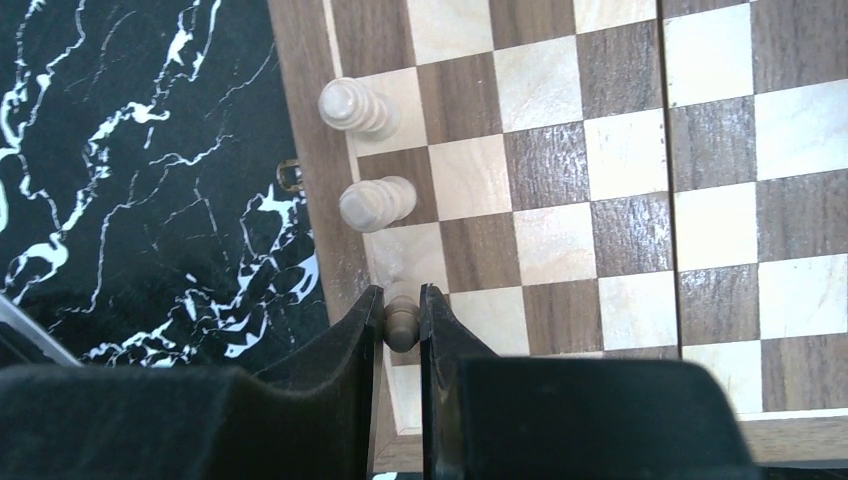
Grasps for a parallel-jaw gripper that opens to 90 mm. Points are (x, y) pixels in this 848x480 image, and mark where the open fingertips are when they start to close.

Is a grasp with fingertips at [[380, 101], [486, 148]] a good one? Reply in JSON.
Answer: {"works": false, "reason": "finger_hits_object"}

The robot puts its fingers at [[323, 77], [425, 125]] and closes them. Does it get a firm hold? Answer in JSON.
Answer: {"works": true}

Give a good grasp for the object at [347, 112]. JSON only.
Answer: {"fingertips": [[342, 73], [395, 152]]}

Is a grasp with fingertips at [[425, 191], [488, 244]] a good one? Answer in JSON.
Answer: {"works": false, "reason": "finger_hits_object"}

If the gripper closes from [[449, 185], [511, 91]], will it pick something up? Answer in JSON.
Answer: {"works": false, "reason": "misses"}

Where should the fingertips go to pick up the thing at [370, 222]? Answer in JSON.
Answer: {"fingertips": [[357, 232], [416, 162]]}

